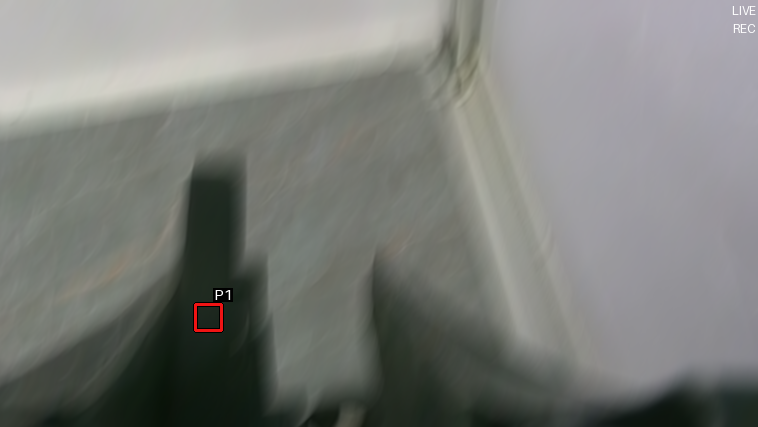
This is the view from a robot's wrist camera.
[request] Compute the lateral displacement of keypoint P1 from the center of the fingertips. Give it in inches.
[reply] 0.5 inches to the left
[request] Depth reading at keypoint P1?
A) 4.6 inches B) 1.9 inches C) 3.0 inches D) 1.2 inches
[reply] A
